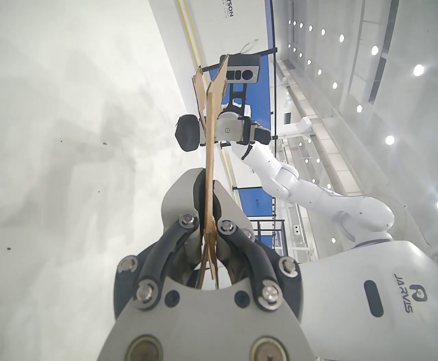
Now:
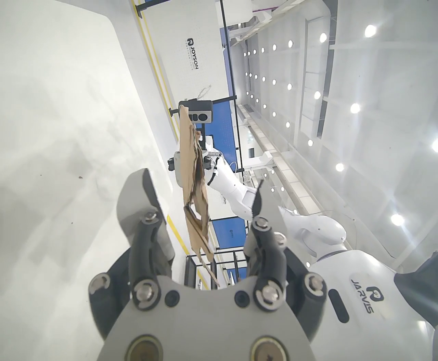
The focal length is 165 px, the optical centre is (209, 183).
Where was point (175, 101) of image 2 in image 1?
[205, 56]
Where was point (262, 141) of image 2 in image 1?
[301, 104]
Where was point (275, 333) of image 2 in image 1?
on the gripper
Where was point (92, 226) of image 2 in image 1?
[123, 197]
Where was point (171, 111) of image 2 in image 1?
[202, 69]
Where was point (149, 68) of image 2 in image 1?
[177, 19]
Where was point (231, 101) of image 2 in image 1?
[270, 55]
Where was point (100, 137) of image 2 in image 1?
[127, 101]
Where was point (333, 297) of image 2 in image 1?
[368, 289]
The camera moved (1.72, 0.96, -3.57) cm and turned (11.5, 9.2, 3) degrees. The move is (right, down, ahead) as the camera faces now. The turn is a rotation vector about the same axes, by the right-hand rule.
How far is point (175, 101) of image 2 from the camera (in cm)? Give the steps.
Match in image 1: (205, 56)
Lens distortion: small
Corrected for the turn = (205, 56) rotated by (-11.5, -9.2, -3) degrees = (175, 101)
Parallax in x = 175 - 175 = 0 px, too small to triangulate
Estimated depth ~ 268.7 cm
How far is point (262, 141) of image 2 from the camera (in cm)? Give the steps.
Match in image 1: (301, 104)
Lens distortion: small
Corrected for the turn = (301, 104) rotated by (-11.5, -9.2, -3) degrees = (261, 142)
Parallax in x = 261 - 262 = -1 px, too small to triangulate
Estimated depth ~ 707.1 cm
